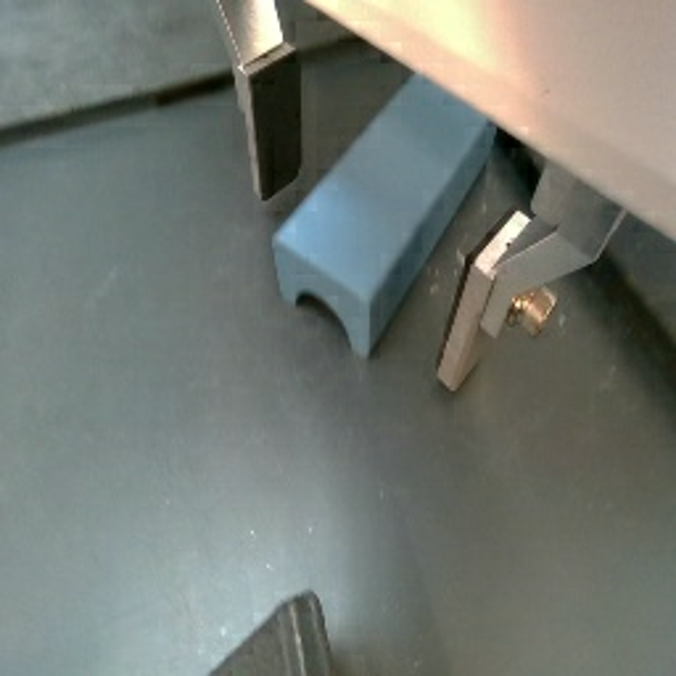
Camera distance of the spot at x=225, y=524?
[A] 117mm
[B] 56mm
[A]
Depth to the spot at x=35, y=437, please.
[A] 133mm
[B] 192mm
[A]
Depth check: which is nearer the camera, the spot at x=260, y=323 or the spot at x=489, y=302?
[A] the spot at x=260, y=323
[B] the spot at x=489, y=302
[B]
